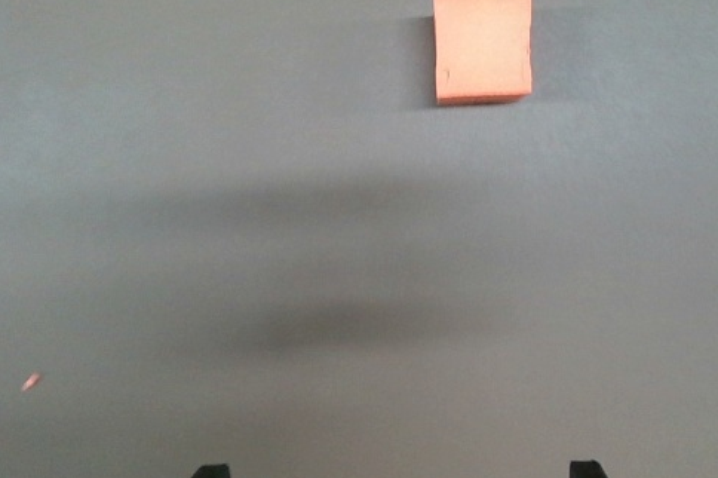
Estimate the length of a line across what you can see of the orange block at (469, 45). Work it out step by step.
Real span: about 6.0 cm
Edges: (436, 47), (528, 44)
Apparent span = sqrt((528 - 436)^2 + (47 - 44)^2) = 92 px
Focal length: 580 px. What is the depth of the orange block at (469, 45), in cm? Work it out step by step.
Distance = focal length * real span / apparent span = 580 * 6.0 / 92 = 37.8 cm
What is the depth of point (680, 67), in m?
0.41
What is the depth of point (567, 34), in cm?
40.3
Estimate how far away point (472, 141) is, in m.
0.42
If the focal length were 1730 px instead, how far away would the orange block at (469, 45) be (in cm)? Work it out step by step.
Distance = focal length * real span / apparent span = 1730 * 6.0 / 92 = 112.8 cm
